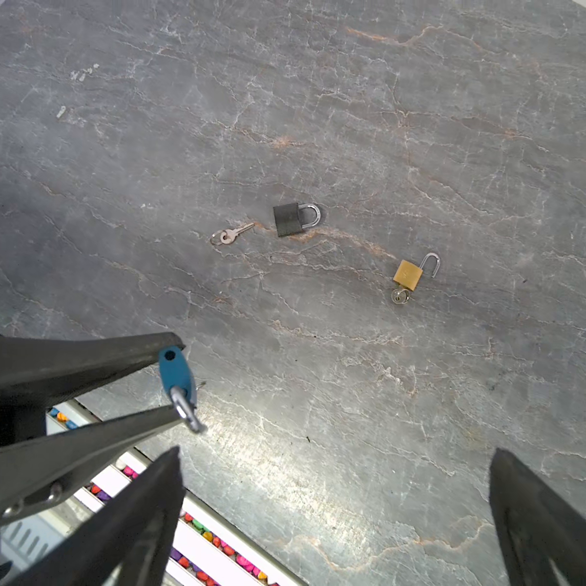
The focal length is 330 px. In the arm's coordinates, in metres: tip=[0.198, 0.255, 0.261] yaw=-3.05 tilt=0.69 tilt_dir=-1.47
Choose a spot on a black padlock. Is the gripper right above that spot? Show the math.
Black padlock: at (291, 219)
Spot straight below the gripper: (334, 391)
Error right in the picture ≈ -0.046 m
Error up in the picture ≈ 0.171 m
Picture right, in the arm's axes = (cos(yaw), sin(yaw)) = (cos(-3.05), sin(-3.05)) = (-0.996, -0.091)
Picture up, in the arm's axes = (-sin(yaw), cos(yaw)) = (0.091, -0.996)
Move = error right * picture right + error up * picture up = -0.046 * (-0.996, -0.091) + 0.171 * (0.091, -0.996) = (0.061, -0.166) m
Goal = tip + move = (0.198, 0.255) + (0.061, -0.166) = (0.259, 0.089) m
Distance to move = sqrt(0.061^2 + (-0.166)^2) = 0.177 m
Lined up (within 0.02 m)? 0.177 >= 0.02, so no
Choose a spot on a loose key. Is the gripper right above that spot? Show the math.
Loose key: at (230, 235)
Spot straight below the gripper: (334, 391)
Error right in the picture ≈ -0.115 m
Error up in the picture ≈ 0.158 m
Picture right, in the arm's axes = (cos(yaw), sin(yaw)) = (cos(-3.05), sin(-3.05)) = (-0.996, -0.091)
Picture up, in the arm's axes = (-sin(yaw), cos(yaw)) = (0.091, -0.996)
Move = error right * picture right + error up * picture up = -0.115 * (-0.996, -0.091) + 0.158 * (0.091, -0.996) = (0.129, -0.147) m
Goal = tip + move = (0.198, 0.255) + (0.129, -0.147) = (0.327, 0.108) m
Distance to move = sqrt(0.129^2 + (-0.147)^2) = 0.196 m
Lined up (within 0.02 m)? 0.196 >= 0.02, so no
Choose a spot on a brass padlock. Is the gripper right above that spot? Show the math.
Brass padlock: at (408, 274)
Spot straight below the gripper: (334, 391)
Error right in the picture ≈ 0.080 m
Error up in the picture ≈ 0.113 m
Picture right, in the arm's axes = (cos(yaw), sin(yaw)) = (cos(-3.05), sin(-3.05)) = (-0.996, -0.091)
Picture up, in the arm's axes = (-sin(yaw), cos(yaw)) = (0.091, -0.996)
Move = error right * picture right + error up * picture up = 0.080 * (-0.996, -0.091) + 0.113 * (0.091, -0.996) = (-0.069, -0.120) m
Goal = tip + move = (0.198, 0.255) + (-0.069, -0.120) = (0.129, 0.135) m
Distance to move = sqrt((-0.069)^2 + (-0.120)^2) = 0.138 m
Lined up (within 0.02 m)? 0.138 >= 0.02, so no
